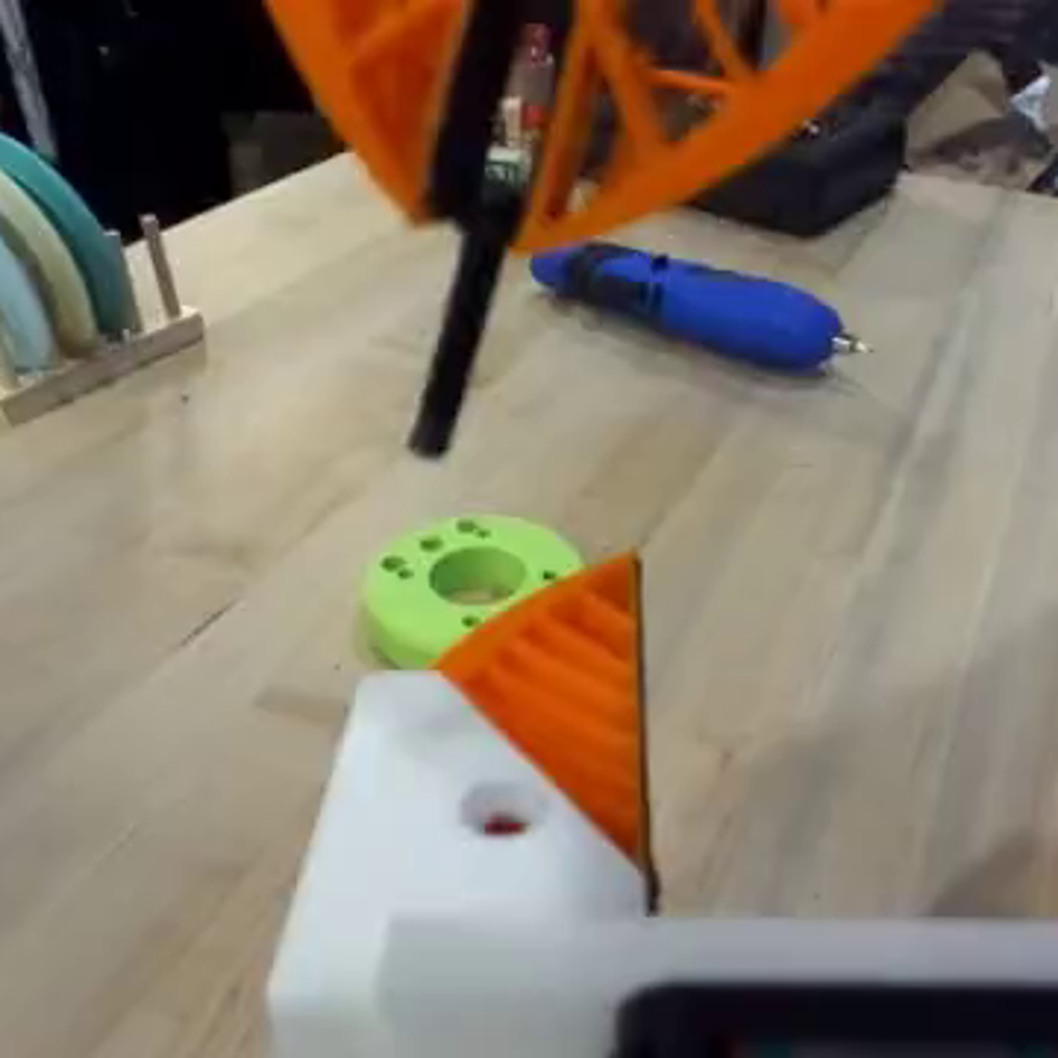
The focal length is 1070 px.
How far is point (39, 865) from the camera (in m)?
0.330
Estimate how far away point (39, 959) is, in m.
0.305
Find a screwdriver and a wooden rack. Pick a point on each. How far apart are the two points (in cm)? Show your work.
Screwdriver: pixel (680, 304), depth: about 62.2 cm
Wooden rack: pixel (104, 368), depth: about 57.3 cm
Gap across the image: about 31.3 cm
Depth gap = 62.2 - 57.3 = 4.9 cm
Total distance = sqrt(gap across the image^2 + depth gap^2) = sqrt(31.3^2 + 4.9^2) = 31.7 cm
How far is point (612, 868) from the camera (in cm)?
12.4
